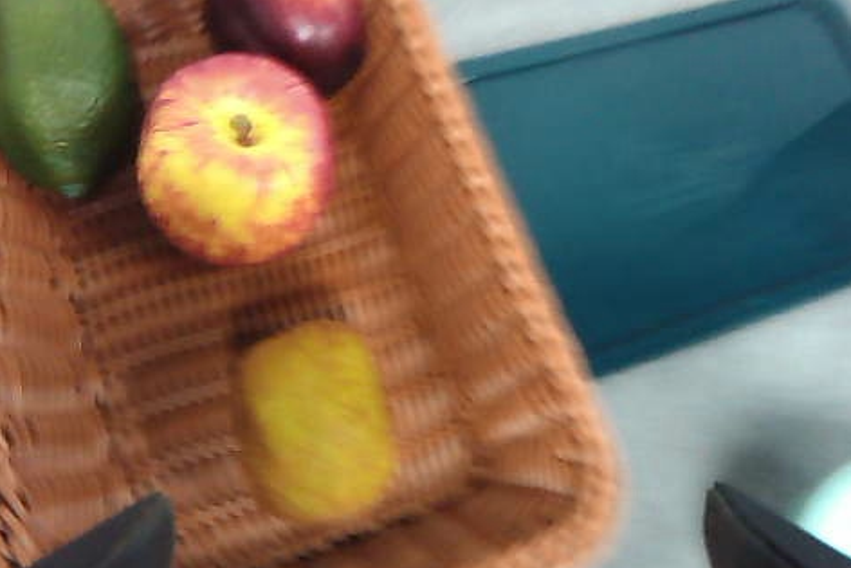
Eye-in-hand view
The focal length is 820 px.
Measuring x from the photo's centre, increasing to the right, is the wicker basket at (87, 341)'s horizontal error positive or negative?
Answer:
negative
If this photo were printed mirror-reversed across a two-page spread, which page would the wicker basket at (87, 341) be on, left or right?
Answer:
right
